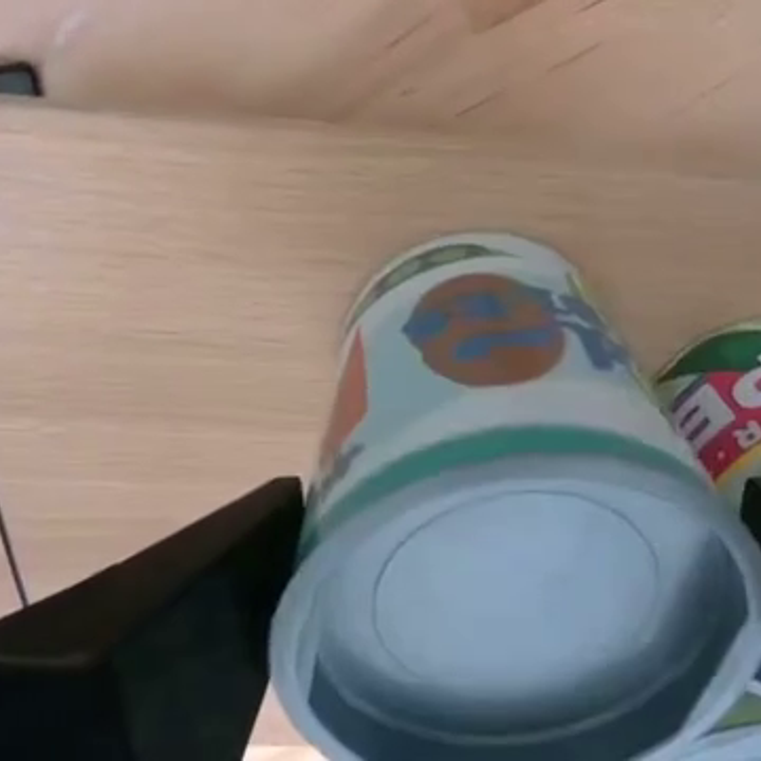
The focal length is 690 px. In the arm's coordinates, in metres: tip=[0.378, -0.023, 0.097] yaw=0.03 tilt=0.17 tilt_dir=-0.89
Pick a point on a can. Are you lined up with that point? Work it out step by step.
Can: at (527, 609)
Where the gripper would land: (534, 500)
Offset right in the picture ≈ -0.004 m
Offset up in the picture ≈ -0.005 m
Picture right, in the arm's axes = (cos(yaw), sin(yaw)) = (cos(0.03), sin(0.03)) = (1.000, 0.030)
Picture up, in the arm's axes = (-sin(yaw), cos(yaw)) = (-0.030, 1.000)
Move = offset right × picture right + offset up × picture up = -0.004 × (1.000, 0.030) + (-0.005) × (-0.030, 1.000) = (-0.004, -0.005) m
Target = tip + move = (0.378, -0.023) + (-0.004, -0.005) = (0.374, -0.028) m
Distance to move = √((-0.004)² + (-0.005)²) = 0.006 m
Lined up (within 0.02 m)? 0.006 < 0.02, so yes
